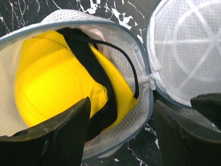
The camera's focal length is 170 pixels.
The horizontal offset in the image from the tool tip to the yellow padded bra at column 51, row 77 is 67 mm left.
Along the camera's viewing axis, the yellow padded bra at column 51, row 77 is 159 mm out.
